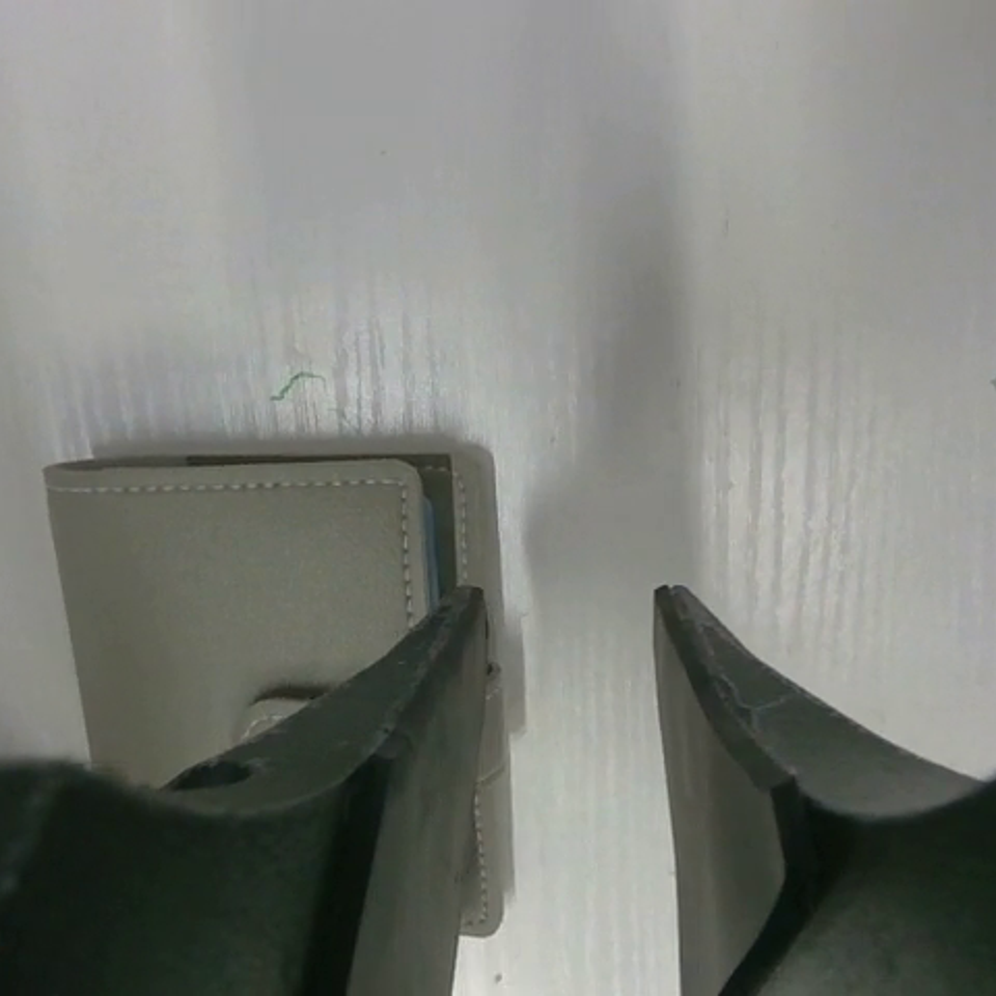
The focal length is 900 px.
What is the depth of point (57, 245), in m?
0.167
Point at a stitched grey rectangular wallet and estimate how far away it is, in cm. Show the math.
Location: (254, 565)
Endpoints: (71, 630), (495, 560)
Size in pixels = √((495 - 71)² + (630 - 560)²) = 430 px
Physical size ≈ 8.9 cm
Distance from the camera = focal length × physical size / size in pixels = 900 × 8.9 / 430 = 18.6 cm
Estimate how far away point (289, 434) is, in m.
0.174
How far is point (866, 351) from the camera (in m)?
0.165
